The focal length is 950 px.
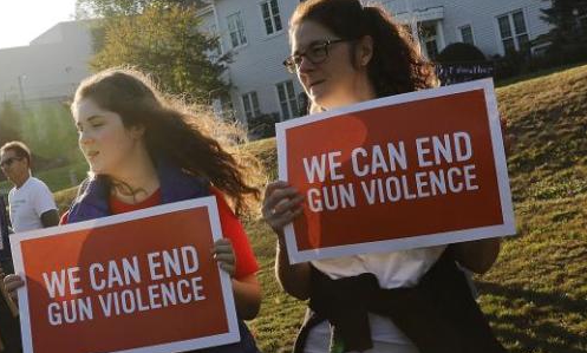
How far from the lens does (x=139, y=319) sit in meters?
3.13

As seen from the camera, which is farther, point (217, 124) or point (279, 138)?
point (217, 124)

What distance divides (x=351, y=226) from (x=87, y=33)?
7653cm

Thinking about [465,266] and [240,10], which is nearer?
[465,266]

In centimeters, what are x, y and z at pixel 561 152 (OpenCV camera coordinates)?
(398, -35, 1449)

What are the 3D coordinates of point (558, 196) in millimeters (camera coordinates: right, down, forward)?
(3456, 262, 12771)

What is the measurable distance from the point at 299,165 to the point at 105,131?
0.72 meters

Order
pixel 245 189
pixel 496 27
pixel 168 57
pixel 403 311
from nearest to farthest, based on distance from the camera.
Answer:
pixel 403 311 < pixel 245 189 < pixel 496 27 < pixel 168 57

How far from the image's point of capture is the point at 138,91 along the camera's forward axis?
11.3ft

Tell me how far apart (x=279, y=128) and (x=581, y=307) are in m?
6.04

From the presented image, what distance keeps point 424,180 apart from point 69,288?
1.24 meters

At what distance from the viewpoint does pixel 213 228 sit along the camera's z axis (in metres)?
3.12

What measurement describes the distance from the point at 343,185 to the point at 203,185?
537 millimetres

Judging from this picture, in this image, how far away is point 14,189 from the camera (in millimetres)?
7590

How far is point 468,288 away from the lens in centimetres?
310

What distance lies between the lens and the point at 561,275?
9.51 meters

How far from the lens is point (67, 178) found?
37.8 m

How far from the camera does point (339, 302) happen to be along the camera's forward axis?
9.83 ft

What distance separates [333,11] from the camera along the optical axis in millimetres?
3162

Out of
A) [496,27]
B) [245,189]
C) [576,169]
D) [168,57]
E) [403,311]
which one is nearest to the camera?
[403,311]

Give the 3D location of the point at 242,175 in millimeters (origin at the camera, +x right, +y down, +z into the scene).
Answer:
(-189, -4, 3538)

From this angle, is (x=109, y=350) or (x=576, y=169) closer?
(x=109, y=350)

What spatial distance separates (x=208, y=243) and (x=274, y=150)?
17456mm
